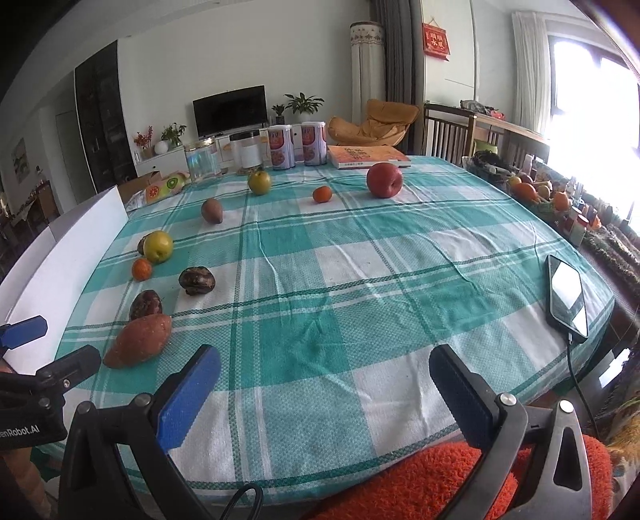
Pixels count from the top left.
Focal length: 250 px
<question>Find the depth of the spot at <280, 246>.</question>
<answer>0.324 m.</answer>
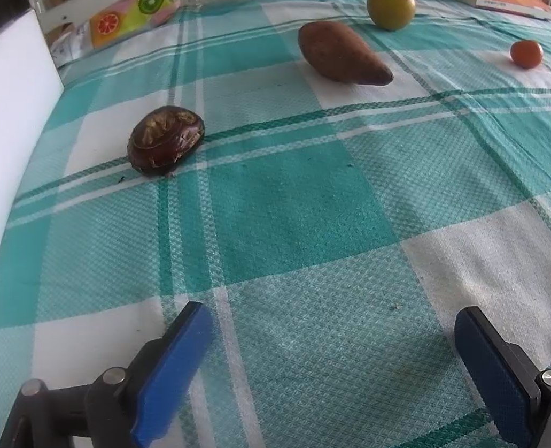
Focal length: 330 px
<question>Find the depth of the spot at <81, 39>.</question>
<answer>0.315 m.</answer>
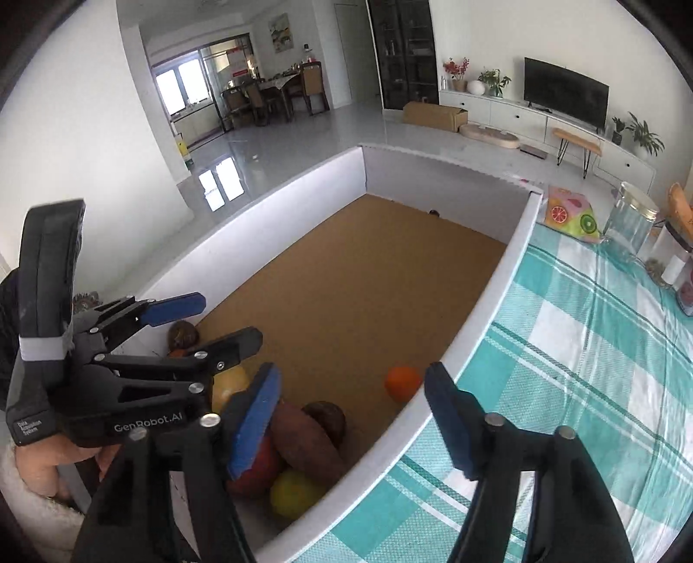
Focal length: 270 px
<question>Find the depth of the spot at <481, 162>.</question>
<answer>1.617 m.</answer>
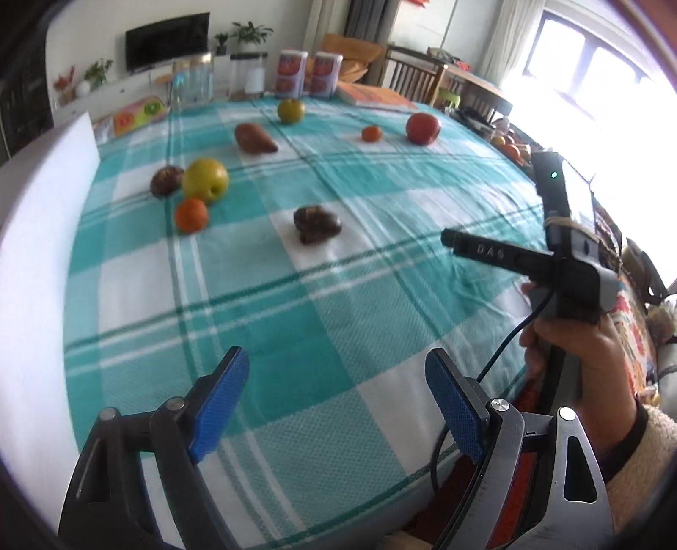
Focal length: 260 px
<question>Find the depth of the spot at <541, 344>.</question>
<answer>0.159 m.</answer>
